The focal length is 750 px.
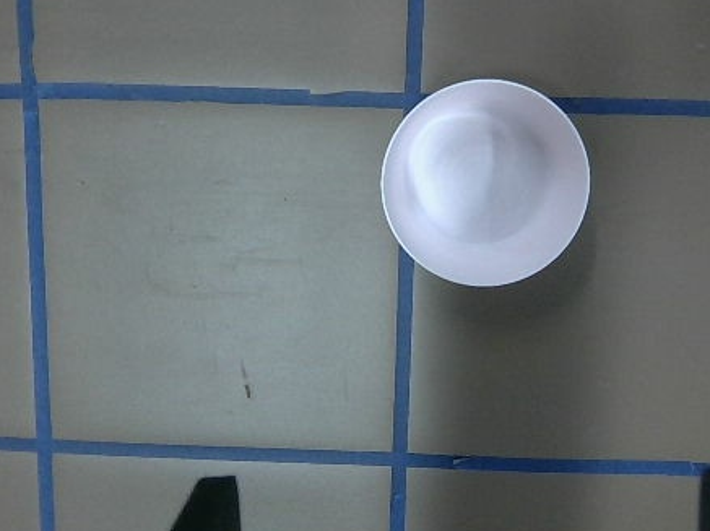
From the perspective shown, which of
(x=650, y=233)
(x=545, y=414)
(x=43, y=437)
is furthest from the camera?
(x=43, y=437)

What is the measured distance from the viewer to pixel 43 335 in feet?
1.688

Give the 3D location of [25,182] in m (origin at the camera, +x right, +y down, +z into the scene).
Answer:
(-0.209, -0.053, 0.492)

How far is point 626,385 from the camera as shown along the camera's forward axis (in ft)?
1.601

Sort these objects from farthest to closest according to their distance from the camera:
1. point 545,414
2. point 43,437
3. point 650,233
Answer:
point 43,437, point 545,414, point 650,233

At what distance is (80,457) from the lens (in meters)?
0.532

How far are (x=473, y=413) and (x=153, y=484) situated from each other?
223 millimetres

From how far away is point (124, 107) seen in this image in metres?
0.476

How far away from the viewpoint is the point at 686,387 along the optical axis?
485 millimetres

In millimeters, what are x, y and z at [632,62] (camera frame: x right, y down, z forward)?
(169, -124, 443)

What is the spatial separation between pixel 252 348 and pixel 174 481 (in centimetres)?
11.0

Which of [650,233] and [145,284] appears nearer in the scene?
[650,233]

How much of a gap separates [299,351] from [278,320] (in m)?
0.025

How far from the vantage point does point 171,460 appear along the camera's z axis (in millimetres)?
527

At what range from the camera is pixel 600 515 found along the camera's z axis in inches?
20.05

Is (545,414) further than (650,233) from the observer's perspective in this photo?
Yes

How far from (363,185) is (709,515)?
1.161 ft

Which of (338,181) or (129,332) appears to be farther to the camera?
(129,332)

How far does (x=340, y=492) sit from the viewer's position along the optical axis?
0.521 metres

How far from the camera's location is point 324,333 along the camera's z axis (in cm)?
49.8

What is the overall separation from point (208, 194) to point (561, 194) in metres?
0.220

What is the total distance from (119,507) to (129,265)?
17.0cm

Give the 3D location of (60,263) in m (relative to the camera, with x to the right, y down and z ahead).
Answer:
(-0.190, -0.002, 0.502)
